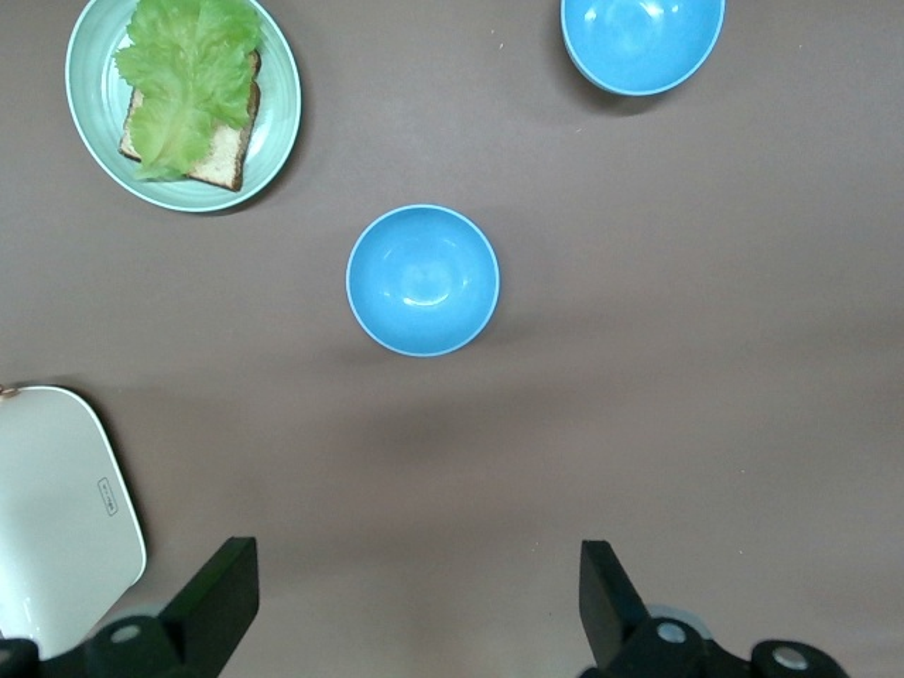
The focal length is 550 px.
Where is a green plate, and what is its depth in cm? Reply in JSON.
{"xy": [99, 95], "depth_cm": 48.2}
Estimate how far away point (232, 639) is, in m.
0.135
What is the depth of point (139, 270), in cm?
52.6
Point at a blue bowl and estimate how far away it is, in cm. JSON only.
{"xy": [421, 276], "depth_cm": 51.5}
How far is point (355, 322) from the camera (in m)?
0.542
